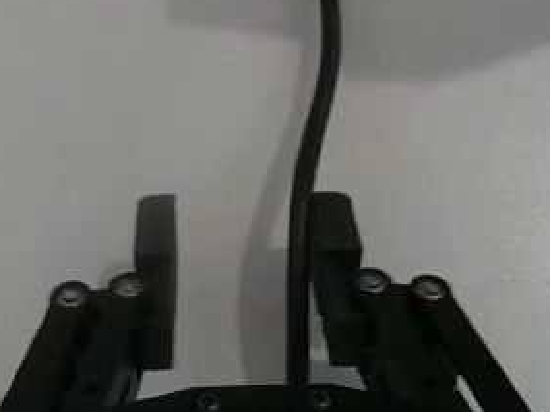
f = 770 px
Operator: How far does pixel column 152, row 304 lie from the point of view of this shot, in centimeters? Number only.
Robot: 15.4
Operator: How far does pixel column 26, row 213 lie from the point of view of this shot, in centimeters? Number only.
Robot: 19.9
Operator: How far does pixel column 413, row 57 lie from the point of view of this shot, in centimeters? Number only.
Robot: 20.7
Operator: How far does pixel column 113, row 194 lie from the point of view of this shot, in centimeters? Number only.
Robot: 20.0
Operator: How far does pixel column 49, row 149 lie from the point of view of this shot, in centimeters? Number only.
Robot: 20.4
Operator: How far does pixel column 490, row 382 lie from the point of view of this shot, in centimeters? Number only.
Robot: 13.8
